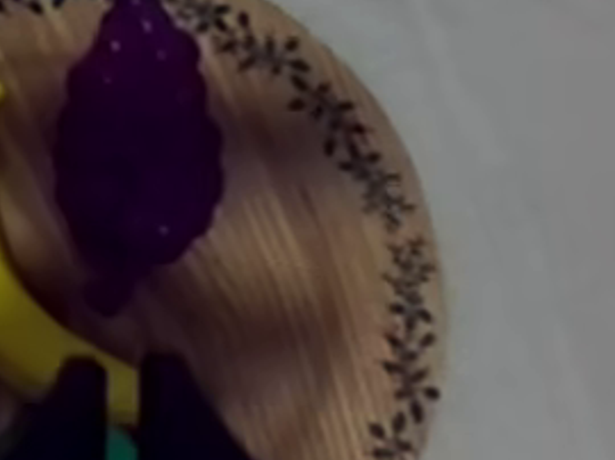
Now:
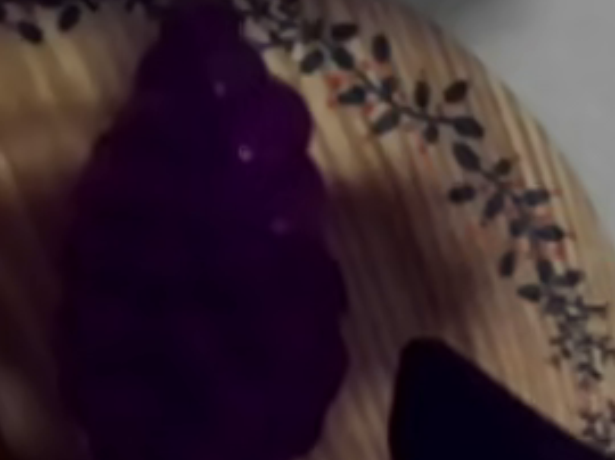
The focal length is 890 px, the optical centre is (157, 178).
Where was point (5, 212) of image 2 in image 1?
[18, 115]
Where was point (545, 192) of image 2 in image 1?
[351, 103]
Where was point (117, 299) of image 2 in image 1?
[90, 130]
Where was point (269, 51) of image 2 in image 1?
[177, 18]
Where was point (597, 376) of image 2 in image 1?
[397, 222]
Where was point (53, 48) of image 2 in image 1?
[49, 18]
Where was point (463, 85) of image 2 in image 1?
[295, 40]
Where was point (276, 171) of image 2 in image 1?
[178, 66]
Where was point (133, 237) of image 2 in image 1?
[99, 97]
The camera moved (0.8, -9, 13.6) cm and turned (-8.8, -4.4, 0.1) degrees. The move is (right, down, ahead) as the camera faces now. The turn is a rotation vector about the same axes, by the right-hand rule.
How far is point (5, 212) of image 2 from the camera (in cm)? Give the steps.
Match in image 1: (18, 115)
Lens distortion: small
Corrected for the turn = (18, 115) rotated by (8.8, 4.4, -0.1) degrees = (85, -24)
Parallax in y = -24 - 212 = -236 px
Pixels from centre = -24 - 178 = -202 px
Depth = (focal length * move down - pixels from centre * move ahead) / parallax = (890 * (-9) - (-202) * 13.6) / (-236) = (-8010 - (-2747.2)) / (-236) = -5262.8 / (-236) = 22.3 cm
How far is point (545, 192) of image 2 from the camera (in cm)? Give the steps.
Match in image 1: (351, 103)
Lens distortion: too large to triangulate
Depth by eye ≈ 21.7 cm
